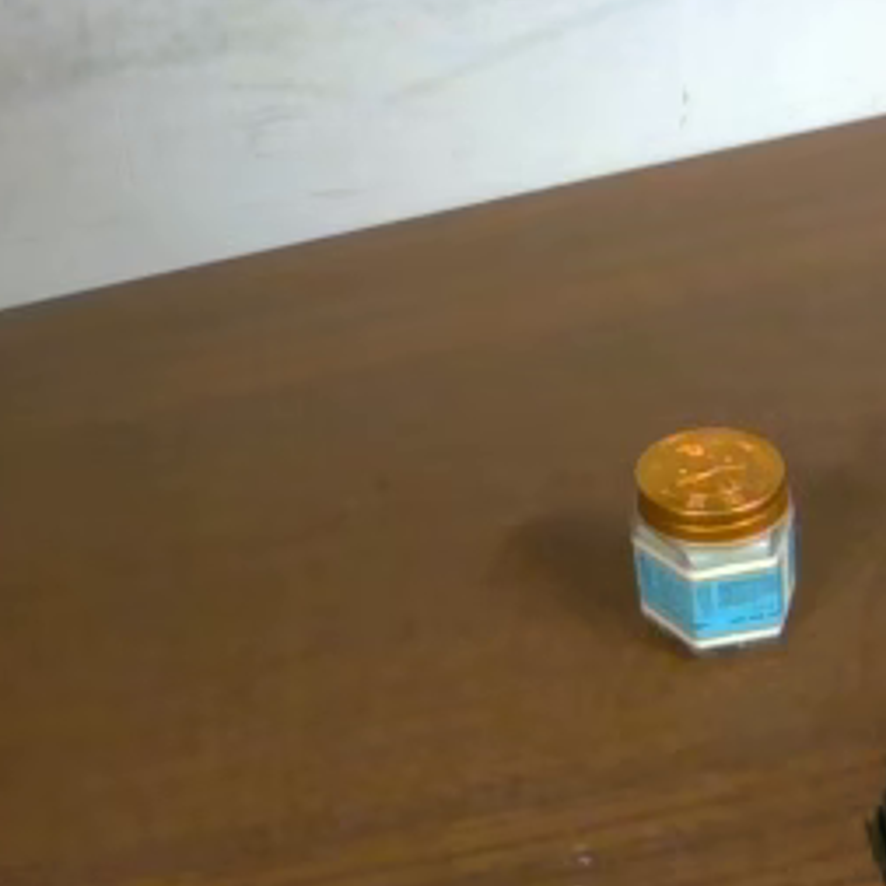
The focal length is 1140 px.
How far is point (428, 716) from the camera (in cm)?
32.4
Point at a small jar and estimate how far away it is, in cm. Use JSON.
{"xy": [716, 576], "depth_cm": 30.2}
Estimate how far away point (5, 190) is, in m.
0.62
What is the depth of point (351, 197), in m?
0.62
